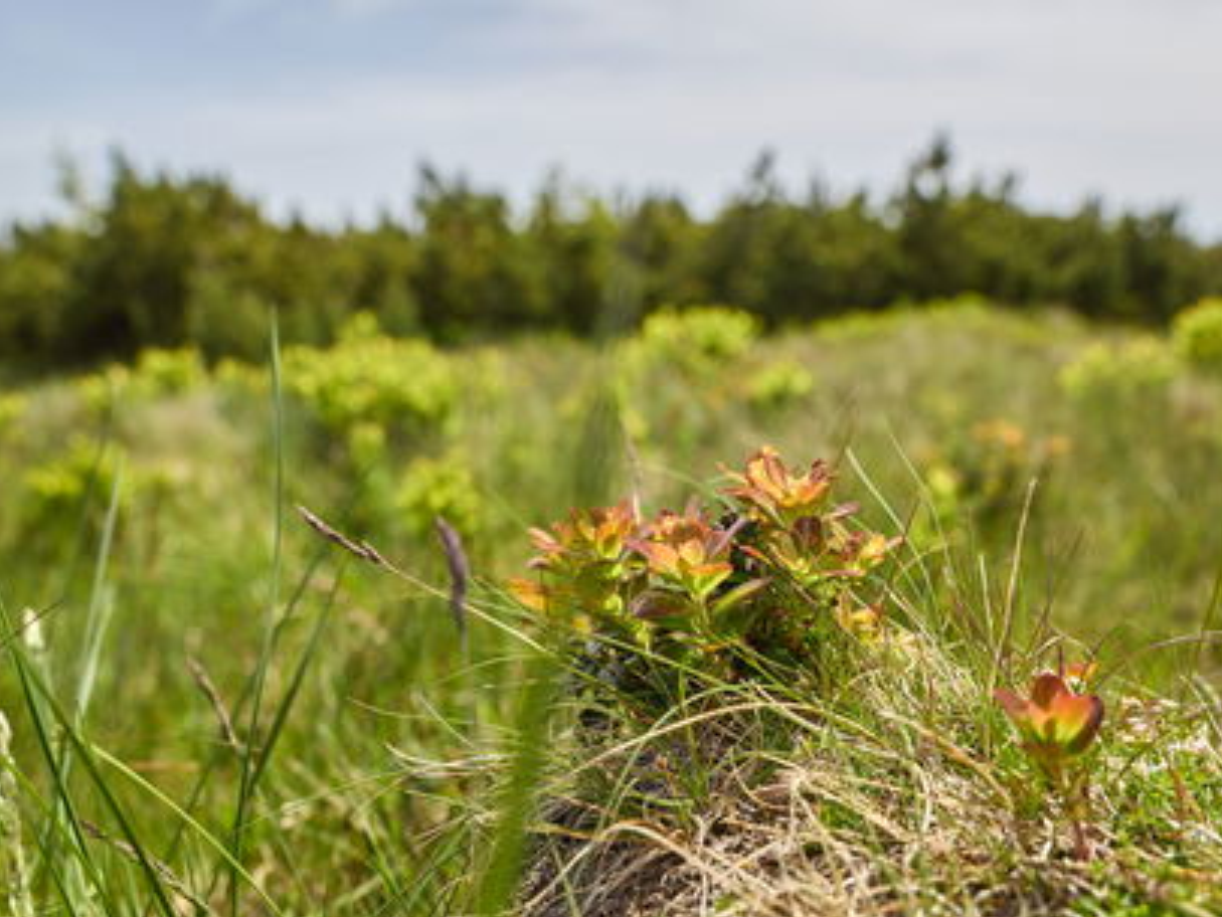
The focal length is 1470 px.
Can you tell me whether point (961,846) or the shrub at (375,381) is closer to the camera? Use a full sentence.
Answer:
Between point (961,846) and the shrub at (375,381), the one closer to the camera is point (961,846).
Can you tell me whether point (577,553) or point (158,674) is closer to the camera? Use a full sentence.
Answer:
Between point (577,553) and point (158,674), the one closer to the camera is point (577,553).
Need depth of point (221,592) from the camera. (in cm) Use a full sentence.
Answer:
The depth at point (221,592) is 226 cm.
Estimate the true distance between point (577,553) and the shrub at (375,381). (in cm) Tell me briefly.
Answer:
Straight-line distance, point (577,553) to the shrub at (375,381): 181 cm.
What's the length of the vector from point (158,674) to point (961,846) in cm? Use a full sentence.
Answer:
Point (158,674) and point (961,846) sit about 127 cm from each other.
